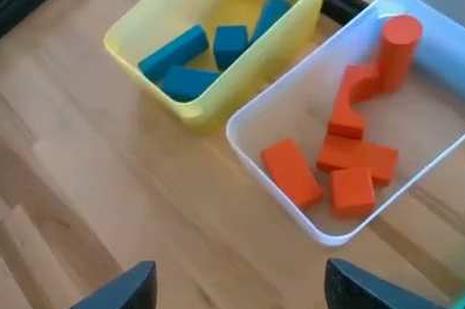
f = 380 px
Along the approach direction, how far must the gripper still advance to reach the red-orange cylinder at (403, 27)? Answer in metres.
Approximately 0.231 metres.
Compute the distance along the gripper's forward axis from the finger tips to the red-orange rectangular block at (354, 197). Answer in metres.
Approximately 0.181 metres.
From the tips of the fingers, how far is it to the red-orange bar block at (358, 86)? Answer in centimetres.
Approximately 27.9 centimetres.
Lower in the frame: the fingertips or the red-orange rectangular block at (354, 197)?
The fingertips.
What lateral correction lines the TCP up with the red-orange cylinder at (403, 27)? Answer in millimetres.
142 millimetres right.
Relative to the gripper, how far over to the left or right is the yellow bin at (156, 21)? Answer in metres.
0.064 metres left.
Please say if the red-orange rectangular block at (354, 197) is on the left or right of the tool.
Right.
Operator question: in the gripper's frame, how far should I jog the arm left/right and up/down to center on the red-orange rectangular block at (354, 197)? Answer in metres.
0.101 metres right / 0.037 metres down.
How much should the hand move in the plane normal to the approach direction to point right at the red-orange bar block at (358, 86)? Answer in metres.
0.119 metres right / 0.041 metres up.
